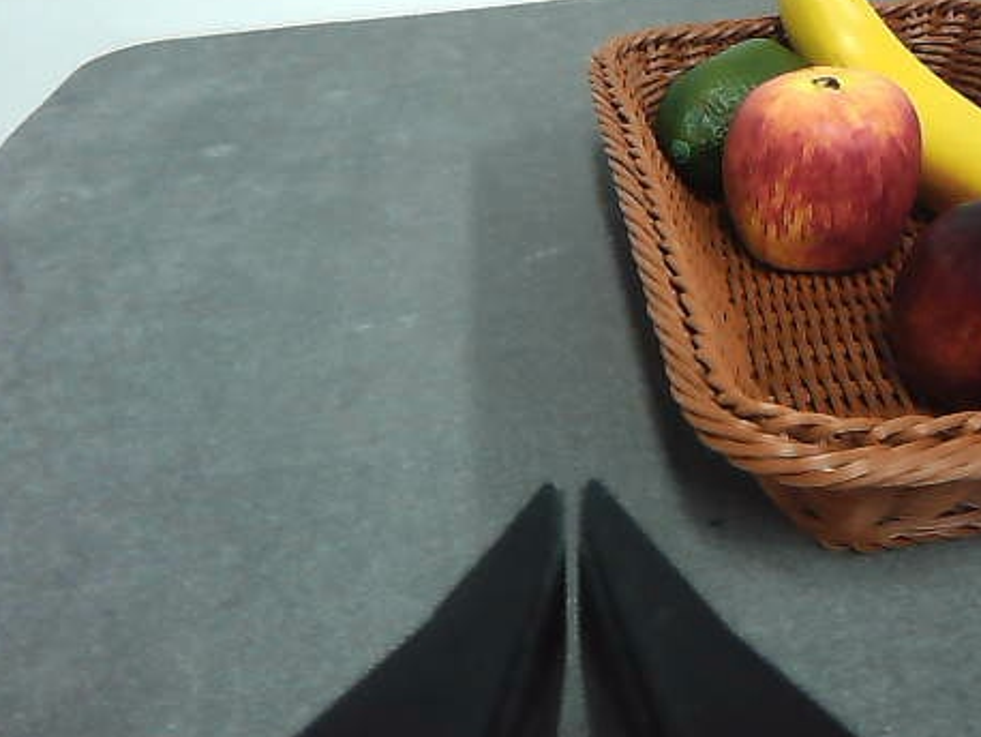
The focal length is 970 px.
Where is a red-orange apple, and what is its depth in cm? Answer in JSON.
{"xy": [821, 148], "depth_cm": 32.2}
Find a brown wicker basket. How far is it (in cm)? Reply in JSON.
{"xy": [778, 356], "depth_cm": 32.1}
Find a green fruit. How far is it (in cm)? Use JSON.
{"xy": [701, 99], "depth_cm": 38.9}
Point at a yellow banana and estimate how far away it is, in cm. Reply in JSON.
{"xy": [977, 157], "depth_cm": 34.8}
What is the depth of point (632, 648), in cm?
8.3
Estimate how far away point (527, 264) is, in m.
0.404
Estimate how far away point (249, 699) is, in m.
0.241
